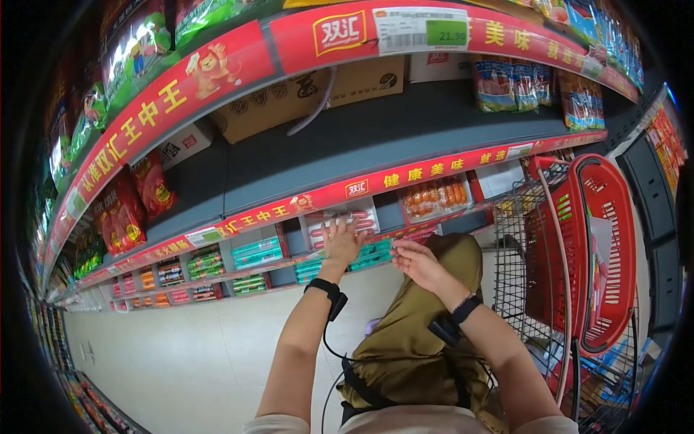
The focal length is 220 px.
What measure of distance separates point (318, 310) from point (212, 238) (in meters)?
0.235

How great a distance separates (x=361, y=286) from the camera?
965 mm

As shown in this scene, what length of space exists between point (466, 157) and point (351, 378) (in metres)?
0.513

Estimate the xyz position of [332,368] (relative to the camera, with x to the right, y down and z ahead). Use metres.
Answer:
(-0.101, 0.693, 0.848)

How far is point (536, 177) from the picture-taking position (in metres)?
0.372

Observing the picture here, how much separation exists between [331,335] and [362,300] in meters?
0.221

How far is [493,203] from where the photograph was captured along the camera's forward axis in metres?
0.623

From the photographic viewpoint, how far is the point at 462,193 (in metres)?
0.554

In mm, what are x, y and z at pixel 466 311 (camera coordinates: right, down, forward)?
(198, 169, 335)

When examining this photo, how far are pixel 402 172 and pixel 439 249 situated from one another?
9.87 inches

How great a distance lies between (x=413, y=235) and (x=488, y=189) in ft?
1.098

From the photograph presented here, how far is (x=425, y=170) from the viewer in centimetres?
34.2

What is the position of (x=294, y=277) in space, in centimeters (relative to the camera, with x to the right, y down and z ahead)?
(-23.6, 23.7, 82.3)

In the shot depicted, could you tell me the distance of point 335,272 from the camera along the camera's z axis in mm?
443

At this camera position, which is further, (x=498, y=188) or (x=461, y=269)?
(x=498, y=188)

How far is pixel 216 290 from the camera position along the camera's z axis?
80.3 cm

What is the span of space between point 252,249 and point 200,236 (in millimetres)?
276

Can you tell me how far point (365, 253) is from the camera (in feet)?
2.705

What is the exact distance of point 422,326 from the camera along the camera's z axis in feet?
1.311

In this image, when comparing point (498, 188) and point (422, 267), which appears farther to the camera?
point (498, 188)
